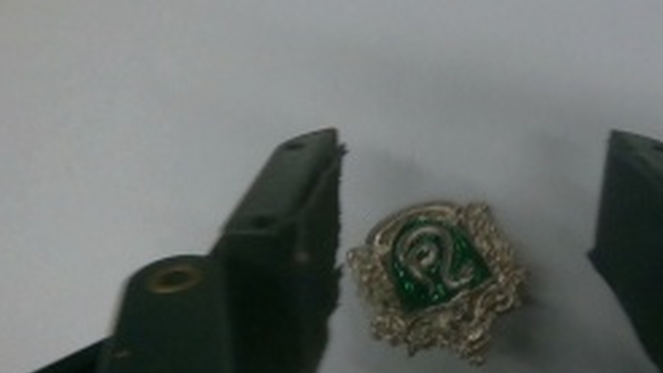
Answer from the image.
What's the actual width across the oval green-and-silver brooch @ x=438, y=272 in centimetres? 3.6
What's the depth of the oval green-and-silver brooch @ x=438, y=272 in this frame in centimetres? 12.3
